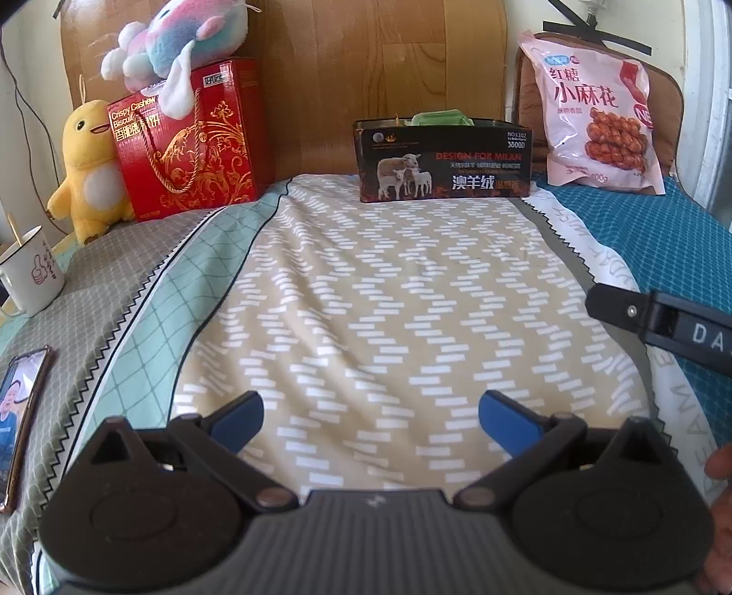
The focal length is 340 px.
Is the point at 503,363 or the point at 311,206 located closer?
the point at 503,363

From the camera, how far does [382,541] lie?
0.046 meters

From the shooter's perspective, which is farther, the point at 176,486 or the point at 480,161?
the point at 480,161

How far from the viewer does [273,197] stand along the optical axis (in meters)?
0.409

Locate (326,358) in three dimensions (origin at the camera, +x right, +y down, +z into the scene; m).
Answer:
(-0.022, 0.034, 0.188)

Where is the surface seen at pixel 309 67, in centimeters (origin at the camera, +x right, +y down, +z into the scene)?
(-8.2, -32.8, 40.6)

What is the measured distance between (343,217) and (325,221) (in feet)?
0.062

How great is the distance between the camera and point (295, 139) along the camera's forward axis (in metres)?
0.474

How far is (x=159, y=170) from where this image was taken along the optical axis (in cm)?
38.7

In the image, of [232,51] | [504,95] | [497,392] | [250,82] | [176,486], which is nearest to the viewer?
[176,486]

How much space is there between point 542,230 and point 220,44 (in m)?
0.416

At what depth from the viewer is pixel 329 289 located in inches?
9.47

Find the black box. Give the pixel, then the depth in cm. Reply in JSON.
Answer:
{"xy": [444, 160], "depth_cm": 34.3}

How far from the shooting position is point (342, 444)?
5.84 inches

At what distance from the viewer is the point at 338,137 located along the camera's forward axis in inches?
18.80

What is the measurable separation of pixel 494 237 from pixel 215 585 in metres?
0.296

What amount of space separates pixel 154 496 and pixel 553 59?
55.5cm

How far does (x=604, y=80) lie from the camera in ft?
1.043
